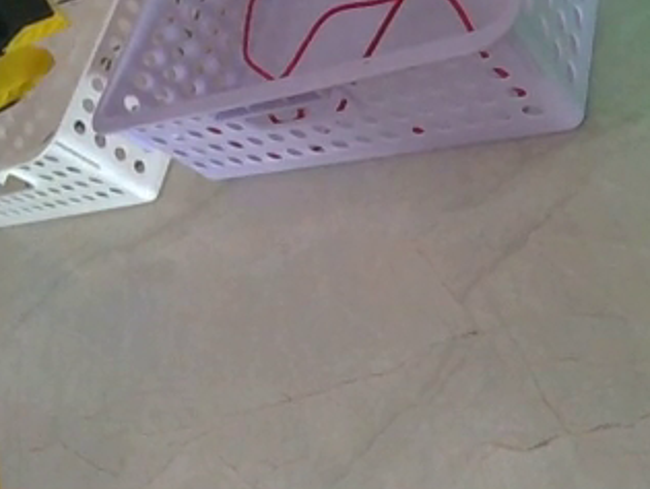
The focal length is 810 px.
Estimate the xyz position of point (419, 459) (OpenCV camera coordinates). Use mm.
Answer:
(37, 82, 321)

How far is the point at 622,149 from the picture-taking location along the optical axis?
31.8 cm

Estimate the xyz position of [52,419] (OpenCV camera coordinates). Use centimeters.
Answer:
(-15.4, 9.8, 48.5)

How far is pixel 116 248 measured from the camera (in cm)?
52.3

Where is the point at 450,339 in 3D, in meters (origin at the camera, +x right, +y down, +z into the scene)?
(0.052, 0.038, 0.334)

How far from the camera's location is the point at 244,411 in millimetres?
392

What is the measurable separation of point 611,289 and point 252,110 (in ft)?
0.57

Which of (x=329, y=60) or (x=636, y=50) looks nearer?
(x=636, y=50)

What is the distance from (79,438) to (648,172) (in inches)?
12.95

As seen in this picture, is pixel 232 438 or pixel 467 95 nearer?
pixel 467 95

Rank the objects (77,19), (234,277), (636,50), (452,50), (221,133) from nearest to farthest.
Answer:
(452,50) → (636,50) → (221,133) → (234,277) → (77,19)

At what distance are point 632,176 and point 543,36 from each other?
0.215 ft

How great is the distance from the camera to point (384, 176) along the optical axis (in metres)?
0.40

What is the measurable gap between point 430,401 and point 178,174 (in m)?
0.25

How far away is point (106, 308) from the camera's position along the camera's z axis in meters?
0.50

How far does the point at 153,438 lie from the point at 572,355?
0.22 meters

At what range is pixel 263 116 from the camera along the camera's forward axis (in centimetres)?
38.0

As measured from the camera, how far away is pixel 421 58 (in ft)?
0.96

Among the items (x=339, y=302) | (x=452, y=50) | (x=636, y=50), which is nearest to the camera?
(x=452, y=50)

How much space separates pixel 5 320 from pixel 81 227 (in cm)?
8.1

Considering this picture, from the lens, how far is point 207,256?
1.508 feet

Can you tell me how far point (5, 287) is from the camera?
1.931 feet
